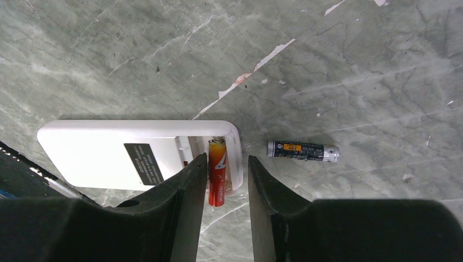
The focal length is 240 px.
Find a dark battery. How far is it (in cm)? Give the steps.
Pixel: (303, 151)
Opposite edges: (267, 148), (339, 154)
Apparent size = √((339 − 267)² + (154 − 148)²) = 72 px
Actual size ≈ 4.2 cm
Depth = focal length × actual size / apparent size = 240 × 4.2 / 72 = 14.0 cm
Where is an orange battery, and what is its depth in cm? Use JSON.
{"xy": [217, 147], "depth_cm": 13.7}
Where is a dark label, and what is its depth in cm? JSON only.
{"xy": [138, 150], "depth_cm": 14.4}
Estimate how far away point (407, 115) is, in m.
0.126
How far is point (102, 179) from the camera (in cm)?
16.6
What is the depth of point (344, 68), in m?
0.117
